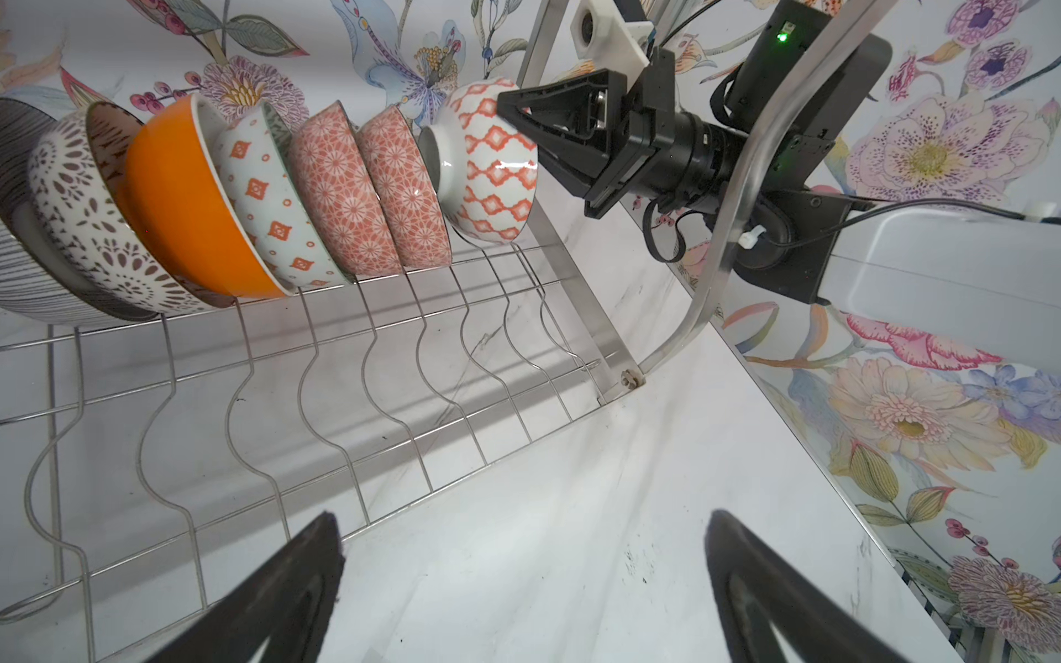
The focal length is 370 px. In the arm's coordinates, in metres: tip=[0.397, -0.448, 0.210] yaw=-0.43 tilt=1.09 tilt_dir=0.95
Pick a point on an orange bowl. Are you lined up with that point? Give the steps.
Orange bowl: at (184, 211)
Where the gripper would land if it went straight down: (420, 571)
Offset right in the image ≈ -0.141 m
Offset up in the image ≈ 0.123 m
Image right, in the arm's axes = (cos(yaw), sin(yaw)) = (cos(-0.43), sin(-0.43)) = (0.909, -0.417)
Image up, in the arm's axes = (-sin(yaw), cos(yaw)) = (0.417, 0.909)
Move = offset right · image right + offset up · image up = -0.141 · (0.909, -0.417) + 0.123 · (0.417, 0.909) = (-0.077, 0.171) m
Target = tip + move = (0.397, -0.448) + (-0.077, 0.171) = (0.320, -0.277) m
Distance to move = √((-0.077)² + 0.171²) = 0.188 m
Lined up (within 0.02 m)? 0.188 ≥ 0.02, so no
